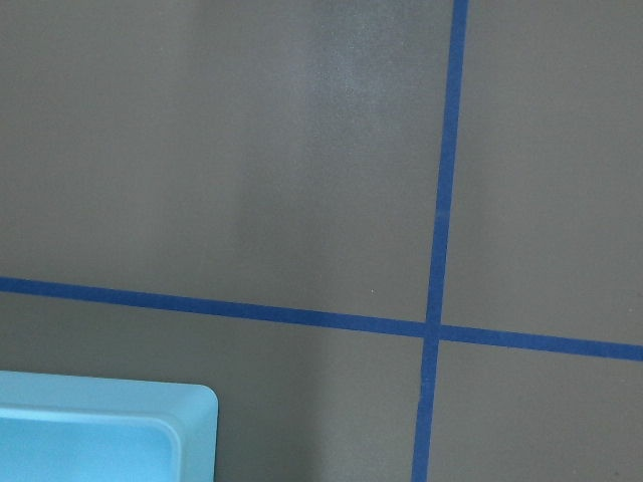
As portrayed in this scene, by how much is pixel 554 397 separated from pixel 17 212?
0.385m

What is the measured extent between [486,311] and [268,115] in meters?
0.199

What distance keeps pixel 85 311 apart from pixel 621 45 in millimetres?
411

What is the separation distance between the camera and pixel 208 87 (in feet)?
1.064

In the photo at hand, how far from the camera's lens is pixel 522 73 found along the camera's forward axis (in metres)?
0.318

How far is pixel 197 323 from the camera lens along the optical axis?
31.4 cm

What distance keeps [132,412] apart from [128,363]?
0.103 m

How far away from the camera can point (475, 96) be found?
0.318m

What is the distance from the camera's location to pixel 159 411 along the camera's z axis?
0.744 feet

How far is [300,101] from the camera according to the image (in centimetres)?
32.2

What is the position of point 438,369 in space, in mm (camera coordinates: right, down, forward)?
(78, 86, 308)

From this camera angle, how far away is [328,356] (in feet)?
1.018

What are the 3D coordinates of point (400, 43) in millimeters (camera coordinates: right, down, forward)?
(55, -136, 322)

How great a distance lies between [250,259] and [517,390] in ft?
0.648

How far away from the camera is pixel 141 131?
32.4 centimetres

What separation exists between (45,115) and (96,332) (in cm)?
15.7

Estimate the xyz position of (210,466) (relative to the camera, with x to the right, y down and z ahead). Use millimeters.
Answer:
(-70, 142, 290)

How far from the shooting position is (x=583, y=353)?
30.5 centimetres
